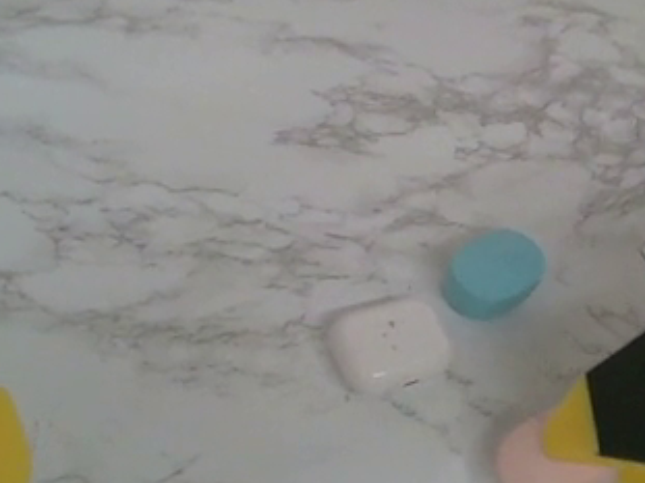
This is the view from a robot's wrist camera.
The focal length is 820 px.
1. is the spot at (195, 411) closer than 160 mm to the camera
No.
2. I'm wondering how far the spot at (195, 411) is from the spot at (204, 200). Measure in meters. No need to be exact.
0.13 m.
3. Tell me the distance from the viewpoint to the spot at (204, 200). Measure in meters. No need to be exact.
0.47 m.
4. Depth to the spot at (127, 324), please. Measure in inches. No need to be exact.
16 in.
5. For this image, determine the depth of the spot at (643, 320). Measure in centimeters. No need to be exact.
47 cm.
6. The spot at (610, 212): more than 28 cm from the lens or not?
Yes.
